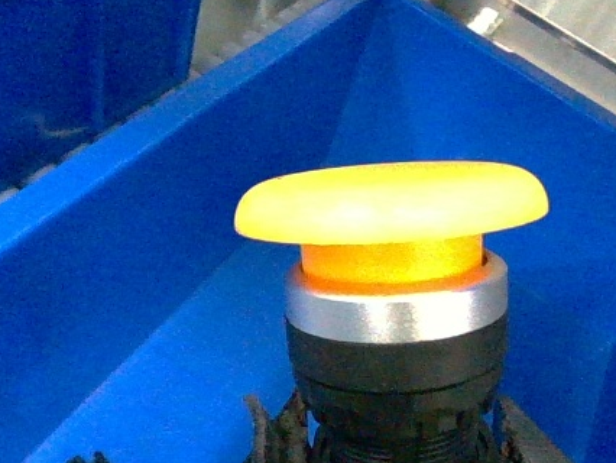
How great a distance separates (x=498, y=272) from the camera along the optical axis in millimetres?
74

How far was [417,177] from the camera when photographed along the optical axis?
71mm

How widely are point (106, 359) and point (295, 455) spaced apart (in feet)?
0.924

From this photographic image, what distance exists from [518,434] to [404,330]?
2.8cm

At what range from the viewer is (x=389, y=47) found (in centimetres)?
45.7

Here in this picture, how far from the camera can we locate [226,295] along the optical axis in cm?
40.7

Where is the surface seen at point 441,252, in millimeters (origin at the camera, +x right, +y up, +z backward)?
(17, -3, -72)

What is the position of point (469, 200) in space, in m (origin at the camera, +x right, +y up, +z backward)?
(0.019, 0.004, -0.068)

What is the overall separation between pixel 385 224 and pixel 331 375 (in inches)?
0.83

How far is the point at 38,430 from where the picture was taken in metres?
0.304

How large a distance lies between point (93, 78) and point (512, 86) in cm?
30.4

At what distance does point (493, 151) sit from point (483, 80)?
55mm

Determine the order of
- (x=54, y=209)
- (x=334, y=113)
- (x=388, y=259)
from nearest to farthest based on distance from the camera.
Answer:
(x=388, y=259) → (x=54, y=209) → (x=334, y=113)

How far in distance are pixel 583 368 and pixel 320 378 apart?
444mm

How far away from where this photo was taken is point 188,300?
1.301 ft

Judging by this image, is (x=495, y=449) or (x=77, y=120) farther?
(x=77, y=120)

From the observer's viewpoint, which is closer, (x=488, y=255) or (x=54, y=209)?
(x=488, y=255)

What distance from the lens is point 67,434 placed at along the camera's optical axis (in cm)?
31.8

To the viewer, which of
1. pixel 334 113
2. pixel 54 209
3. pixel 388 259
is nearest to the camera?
pixel 388 259

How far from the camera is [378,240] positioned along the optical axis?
6.7cm

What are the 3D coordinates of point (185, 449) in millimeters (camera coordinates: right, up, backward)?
(-70, -125, -327)

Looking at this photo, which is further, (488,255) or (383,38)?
(383,38)

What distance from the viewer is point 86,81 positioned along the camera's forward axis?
43.0cm
